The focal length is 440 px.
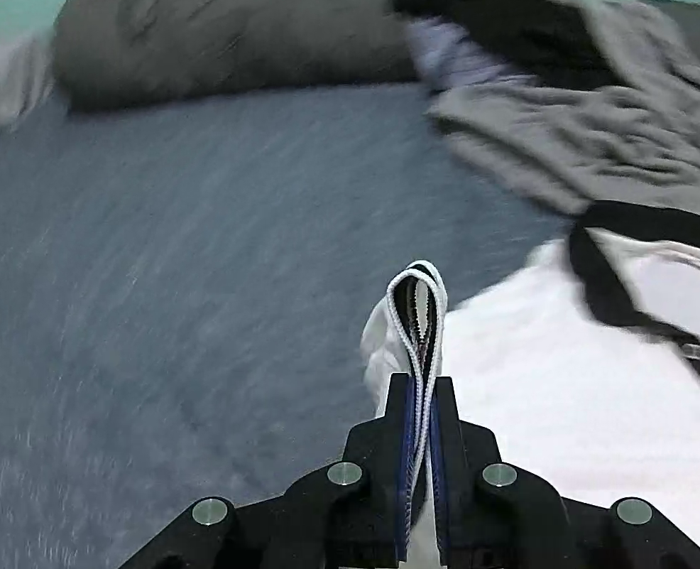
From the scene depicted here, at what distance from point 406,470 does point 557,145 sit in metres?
0.439

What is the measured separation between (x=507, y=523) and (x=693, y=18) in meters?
0.924

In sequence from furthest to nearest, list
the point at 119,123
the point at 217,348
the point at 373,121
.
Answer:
the point at 119,123, the point at 373,121, the point at 217,348

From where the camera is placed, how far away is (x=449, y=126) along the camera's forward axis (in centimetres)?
48.1

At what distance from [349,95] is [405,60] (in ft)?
0.311

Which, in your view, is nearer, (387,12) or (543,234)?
(543,234)

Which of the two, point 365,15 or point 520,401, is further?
point 365,15

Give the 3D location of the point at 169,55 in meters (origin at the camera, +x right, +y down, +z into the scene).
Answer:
(-0.292, -0.342, 0.569)

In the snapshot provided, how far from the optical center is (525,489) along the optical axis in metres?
0.070

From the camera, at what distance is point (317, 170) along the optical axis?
45.3cm

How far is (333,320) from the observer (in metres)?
0.312

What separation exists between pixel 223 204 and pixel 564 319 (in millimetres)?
329

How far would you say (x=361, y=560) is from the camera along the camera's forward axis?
6.9 centimetres

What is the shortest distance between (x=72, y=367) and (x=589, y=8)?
2.519 ft

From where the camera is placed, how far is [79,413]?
265 millimetres

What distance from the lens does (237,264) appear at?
362mm

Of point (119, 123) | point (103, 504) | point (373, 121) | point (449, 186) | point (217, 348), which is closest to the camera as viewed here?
point (103, 504)

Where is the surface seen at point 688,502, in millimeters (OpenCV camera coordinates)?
(192, 135, 176)

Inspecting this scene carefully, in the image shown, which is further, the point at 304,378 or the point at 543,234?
the point at 543,234

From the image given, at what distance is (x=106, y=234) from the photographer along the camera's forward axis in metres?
0.408

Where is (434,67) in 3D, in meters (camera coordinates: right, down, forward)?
(0.109, -0.301, 0.546)

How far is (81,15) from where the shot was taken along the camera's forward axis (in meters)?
0.555

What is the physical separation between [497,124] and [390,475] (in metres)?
0.438
